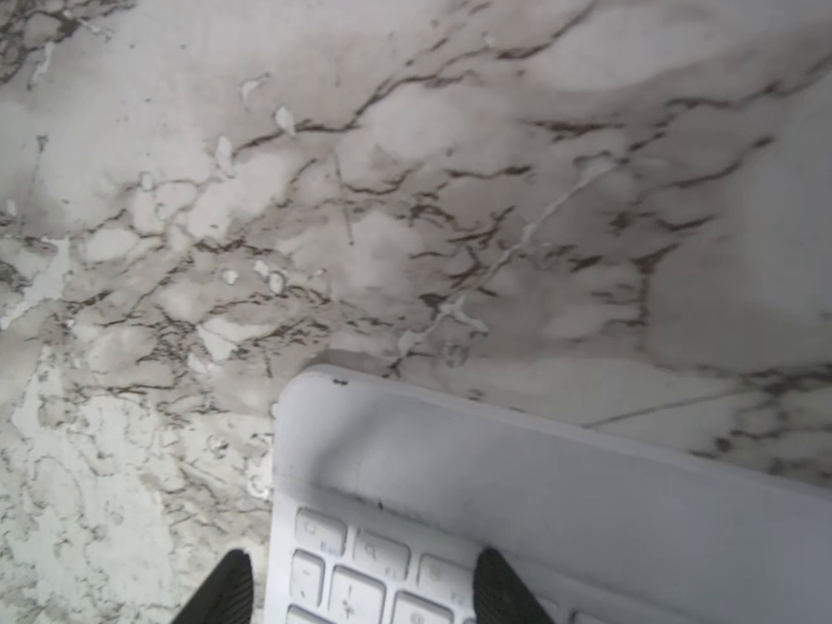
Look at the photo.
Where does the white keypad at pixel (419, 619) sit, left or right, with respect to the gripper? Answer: right
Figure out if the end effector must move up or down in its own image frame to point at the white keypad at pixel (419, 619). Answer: down
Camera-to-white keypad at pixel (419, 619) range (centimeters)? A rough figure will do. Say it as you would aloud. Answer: eleven centimetres
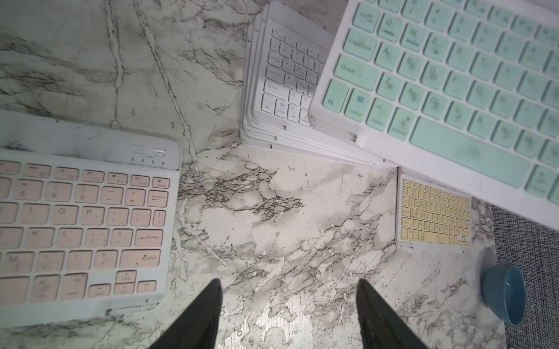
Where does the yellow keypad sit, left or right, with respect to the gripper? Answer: right
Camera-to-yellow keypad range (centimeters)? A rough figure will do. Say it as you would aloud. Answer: thirty-eight centimetres
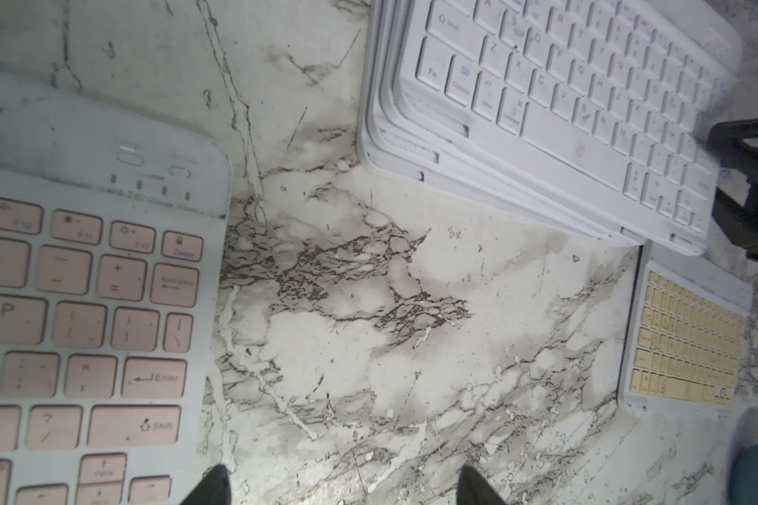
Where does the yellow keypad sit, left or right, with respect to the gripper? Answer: right
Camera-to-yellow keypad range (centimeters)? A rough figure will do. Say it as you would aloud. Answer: thirty-four centimetres
